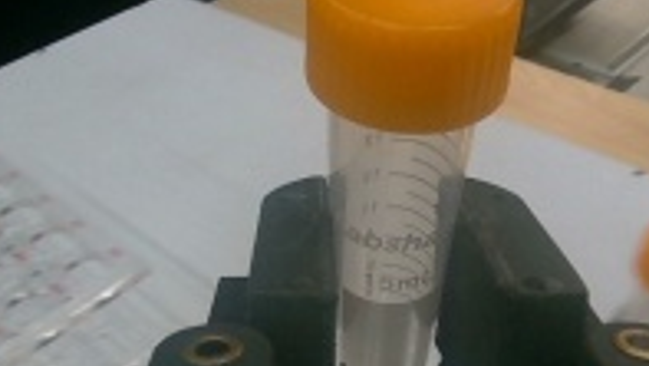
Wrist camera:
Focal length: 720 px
Q: depth from camera for the orange cap @ column 413, row 41
I need it in millimeters. Just the number.
A: 61
Q: In terms of depth, which comes first from the camera: pixel column 393, row 308 or pixel column 551, row 173?
A: pixel column 393, row 308
Q: Tell me the distance from the viewpoint to pixel column 578, row 140. I need it in millimeters. Just the number.
A: 448
Q: Of pixel column 568, row 117 and pixel column 367, row 331, which has the smaller depth?
A: pixel column 367, row 331
Q: What's the camera's distance to pixel column 252, row 84 in millimeters? Just the number.
A: 483
Q: Compute the depth of pixel column 140, row 117 in camera coordinates. I need it in millimeters. Just the number.
A: 459
Q: Now find how far pixel column 367, row 331 is from the orange cap @ column 413, row 41. I need it in millimeters. Just the number.
A: 46
